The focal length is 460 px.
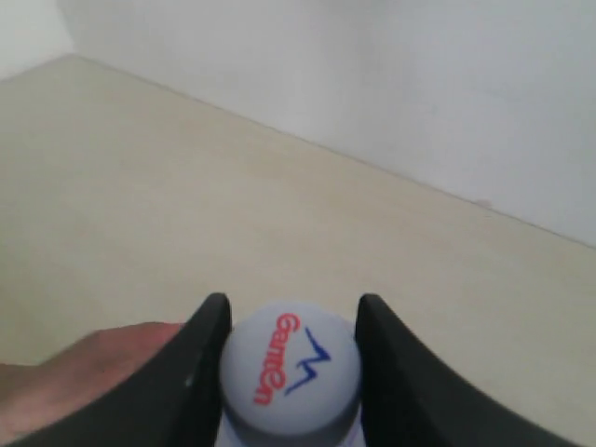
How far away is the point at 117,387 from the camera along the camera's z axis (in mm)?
75

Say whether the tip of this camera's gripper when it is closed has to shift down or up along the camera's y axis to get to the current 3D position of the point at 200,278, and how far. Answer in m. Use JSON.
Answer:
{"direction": "down", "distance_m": 0.049}

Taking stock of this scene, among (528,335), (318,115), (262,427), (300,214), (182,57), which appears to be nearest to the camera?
(262,427)

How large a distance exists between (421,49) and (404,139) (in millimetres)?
121

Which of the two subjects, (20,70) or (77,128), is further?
(20,70)

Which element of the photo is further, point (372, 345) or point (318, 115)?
point (318, 115)

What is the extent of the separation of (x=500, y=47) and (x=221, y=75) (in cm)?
42.7

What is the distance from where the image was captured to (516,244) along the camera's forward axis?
21.37 inches

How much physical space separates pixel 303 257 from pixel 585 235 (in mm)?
326

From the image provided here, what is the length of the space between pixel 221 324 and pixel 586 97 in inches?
18.79

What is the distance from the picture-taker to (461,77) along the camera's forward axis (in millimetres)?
515

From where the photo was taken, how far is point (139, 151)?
26.68 inches

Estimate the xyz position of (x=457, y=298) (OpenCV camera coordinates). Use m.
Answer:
(0.168, 0.099, 0.481)

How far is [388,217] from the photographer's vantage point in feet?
1.891

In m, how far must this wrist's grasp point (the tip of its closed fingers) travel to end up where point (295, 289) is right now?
0.370

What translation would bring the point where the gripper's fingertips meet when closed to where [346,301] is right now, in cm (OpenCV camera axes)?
(5.2, 6.9, 35.4)

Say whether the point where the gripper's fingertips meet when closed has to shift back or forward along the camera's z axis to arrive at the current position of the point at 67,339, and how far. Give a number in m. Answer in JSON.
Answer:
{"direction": "forward", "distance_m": 0.314}

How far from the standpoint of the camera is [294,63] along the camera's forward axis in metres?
0.639

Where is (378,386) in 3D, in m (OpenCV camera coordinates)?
(0.017, 0.038, 0.095)

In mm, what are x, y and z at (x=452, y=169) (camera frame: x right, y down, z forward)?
(198, -45, 587)

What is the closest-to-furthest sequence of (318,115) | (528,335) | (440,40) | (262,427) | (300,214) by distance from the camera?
1. (262,427)
2. (528,335)
3. (440,40)
4. (300,214)
5. (318,115)

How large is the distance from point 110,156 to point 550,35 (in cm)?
56.5

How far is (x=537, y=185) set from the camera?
0.533m

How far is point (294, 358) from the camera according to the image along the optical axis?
9.4cm

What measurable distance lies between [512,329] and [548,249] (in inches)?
5.38

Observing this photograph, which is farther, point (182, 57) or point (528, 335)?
point (182, 57)

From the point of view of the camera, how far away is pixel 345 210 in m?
0.584
